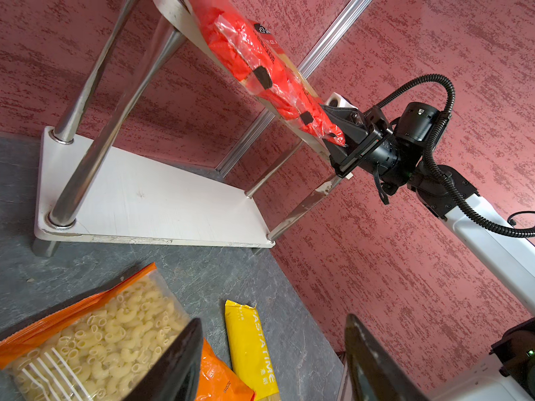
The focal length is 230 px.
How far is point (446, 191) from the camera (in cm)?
31.8
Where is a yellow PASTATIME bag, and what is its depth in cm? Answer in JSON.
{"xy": [252, 366], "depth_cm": 40.2}
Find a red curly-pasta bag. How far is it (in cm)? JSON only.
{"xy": [270, 78], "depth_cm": 17.5}
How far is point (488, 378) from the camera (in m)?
0.29
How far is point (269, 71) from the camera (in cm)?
17.8
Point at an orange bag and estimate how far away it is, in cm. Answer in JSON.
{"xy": [221, 386], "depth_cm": 32.4}
